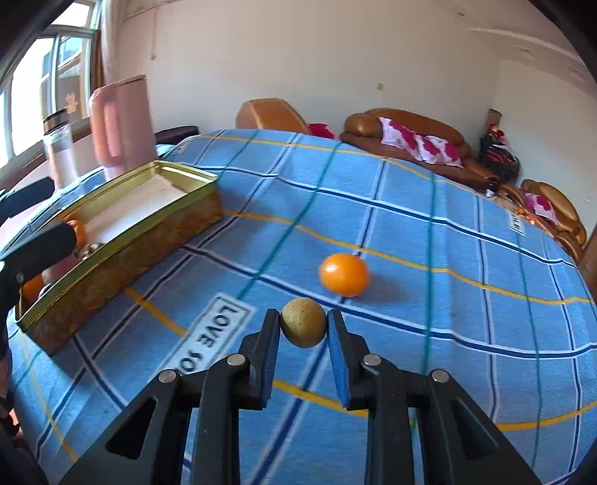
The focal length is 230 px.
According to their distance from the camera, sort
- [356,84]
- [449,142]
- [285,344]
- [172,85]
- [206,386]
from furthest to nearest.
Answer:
[449,142] > [356,84] > [172,85] > [285,344] > [206,386]

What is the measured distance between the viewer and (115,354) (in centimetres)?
12.5

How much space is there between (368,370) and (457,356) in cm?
13.4

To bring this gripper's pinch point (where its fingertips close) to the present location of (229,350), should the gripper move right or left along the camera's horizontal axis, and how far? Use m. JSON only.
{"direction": "left", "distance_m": 0.052}

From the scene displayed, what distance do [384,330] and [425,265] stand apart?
100 millimetres

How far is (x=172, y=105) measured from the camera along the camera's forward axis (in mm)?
1724

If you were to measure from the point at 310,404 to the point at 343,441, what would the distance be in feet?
0.110

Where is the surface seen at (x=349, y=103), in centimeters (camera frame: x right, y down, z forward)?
(55.7, -177.2, 218.7)

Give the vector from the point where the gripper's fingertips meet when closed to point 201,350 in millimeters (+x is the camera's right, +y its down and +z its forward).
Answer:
(-73, 31, 14)

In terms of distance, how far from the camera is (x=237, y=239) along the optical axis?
0.238 metres

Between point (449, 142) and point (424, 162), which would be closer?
point (424, 162)

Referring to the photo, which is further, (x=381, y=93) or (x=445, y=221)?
(x=381, y=93)

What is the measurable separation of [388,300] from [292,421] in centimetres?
12.8

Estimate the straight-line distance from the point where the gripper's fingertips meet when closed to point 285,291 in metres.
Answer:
0.066

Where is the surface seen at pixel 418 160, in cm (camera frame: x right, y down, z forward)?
(115.4, -94.8, 191.5)

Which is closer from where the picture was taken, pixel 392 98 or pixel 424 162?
pixel 424 162

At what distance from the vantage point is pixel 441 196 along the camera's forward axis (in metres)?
0.265

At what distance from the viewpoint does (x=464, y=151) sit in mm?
2404

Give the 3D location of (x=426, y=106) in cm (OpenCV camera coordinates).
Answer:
(171.0, -205.2, 228.0)

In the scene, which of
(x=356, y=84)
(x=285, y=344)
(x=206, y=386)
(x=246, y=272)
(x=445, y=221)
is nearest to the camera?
(x=206, y=386)

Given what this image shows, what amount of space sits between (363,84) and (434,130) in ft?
3.537

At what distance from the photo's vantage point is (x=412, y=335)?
0.532 feet

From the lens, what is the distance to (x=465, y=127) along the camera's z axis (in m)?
2.515

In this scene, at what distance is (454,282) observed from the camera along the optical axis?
0.658 feet

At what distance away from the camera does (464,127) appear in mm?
2515

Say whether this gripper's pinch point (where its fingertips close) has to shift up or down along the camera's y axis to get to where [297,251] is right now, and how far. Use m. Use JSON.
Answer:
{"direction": "up", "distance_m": 0.042}

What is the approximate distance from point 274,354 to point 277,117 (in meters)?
1.340
